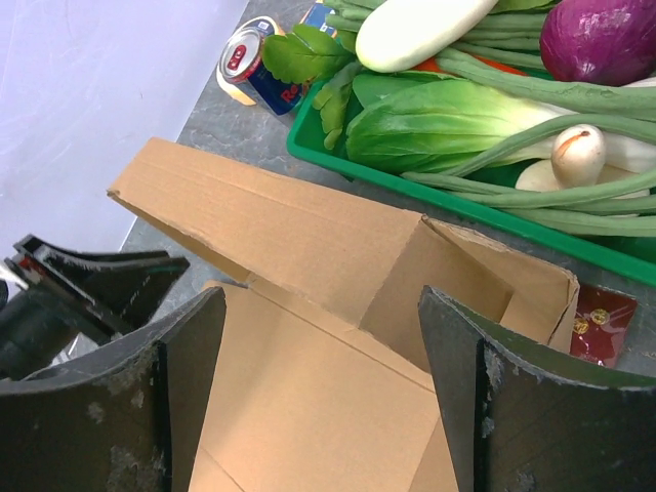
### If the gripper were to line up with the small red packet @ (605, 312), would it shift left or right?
right

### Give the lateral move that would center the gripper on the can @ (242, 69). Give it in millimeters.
70 to the left

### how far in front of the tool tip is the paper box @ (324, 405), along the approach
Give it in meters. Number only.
0.043

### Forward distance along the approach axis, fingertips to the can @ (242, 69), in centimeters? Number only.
27.1

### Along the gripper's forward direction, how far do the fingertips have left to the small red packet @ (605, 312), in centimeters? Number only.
5.7

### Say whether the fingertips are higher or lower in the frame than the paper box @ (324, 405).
higher

